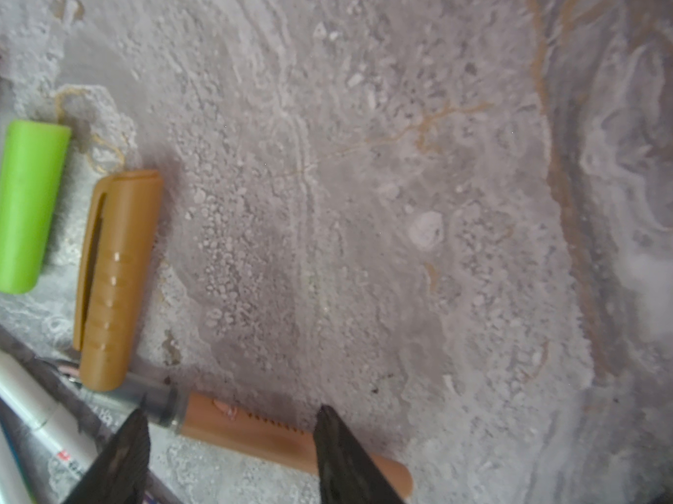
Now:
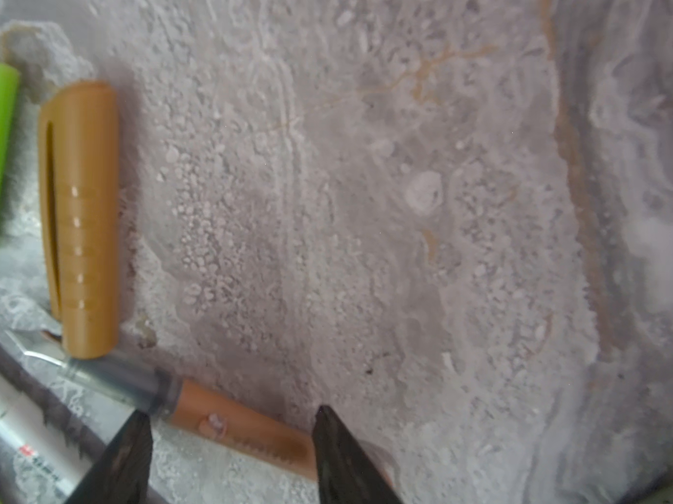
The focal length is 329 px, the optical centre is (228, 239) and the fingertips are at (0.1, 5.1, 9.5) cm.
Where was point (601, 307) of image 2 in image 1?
[595, 335]
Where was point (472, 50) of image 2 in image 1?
[470, 106]
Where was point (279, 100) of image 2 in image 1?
[295, 150]
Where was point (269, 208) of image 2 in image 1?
[285, 242]
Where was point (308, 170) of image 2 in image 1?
[320, 210]
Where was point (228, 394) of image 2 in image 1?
[244, 409]
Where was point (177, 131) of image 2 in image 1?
[204, 176]
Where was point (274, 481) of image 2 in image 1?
[285, 490]
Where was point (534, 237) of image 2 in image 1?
[530, 271]
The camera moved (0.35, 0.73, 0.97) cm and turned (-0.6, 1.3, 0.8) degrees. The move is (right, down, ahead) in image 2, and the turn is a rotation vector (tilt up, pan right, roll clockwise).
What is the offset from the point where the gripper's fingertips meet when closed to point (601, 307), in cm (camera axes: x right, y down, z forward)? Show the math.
Match in image 1: (595, 335)
Lens distortion: small
Without the rotation = (595, 335) rotated by (0.6, -1.3, -0.8) degrees = (579, 324)
Parallax in x = 579 - 601 = -22 px
Pixels from centre = 579 - 228 = 351 px
Depth = (focal length · move right - pixels from centre · move ahead) / parallax = (329 · 0.35 - 351 · 0.97) / (-22) = (115.15 - 340.47) / (-22) = -225.32 / (-22) = 10.2 cm
Right of the camera = (x - centre x) · depth / focal length = (601 - 228) · 10.2 / 329 = 11.6 cm
Down from the camera = (y - centre y) · depth / focal length = (307 - 239) · 10.2 / 329 = 2.1 cm
From the fingertips = (right, down, depth) - fingertips = (11.6, 2.1, 10.2) - (0.1, 5.1, 9.5) = (11.5, -3.0, 0.7) cm
Would the fingertips close on that exact spot? no
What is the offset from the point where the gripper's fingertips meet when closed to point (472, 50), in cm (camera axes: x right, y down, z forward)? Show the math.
Match in image 1: (470, 106)
Lens distortion: small
Without the rotation = (470, 106) rotated by (0.6, -1.3, -0.8) degrees = (458, 101)
Parallax in y = 101 - 50 = 51 px
Pixels from centre = 101 - 239 = -138 px
Depth = (focal length · move down - pixels from centre · move ahead) / parallax = (329 · 0.73 - (-138) · 0.97) / 51 = (240.17 - (-133.86)) / 51 = 374.03 / 51 = 7.3 cm
Right of the camera ≈ 5.4 cm
Down from the camera ≈ -4.0 cm
From the fingertips = (right, down, depth) - fingertips = (5.4, -4.0, 7.3) - (0.1, 5.1, 9.5) = (5.3, -9.1, -2.2) cm
Would the fingertips close on that exact spot? no
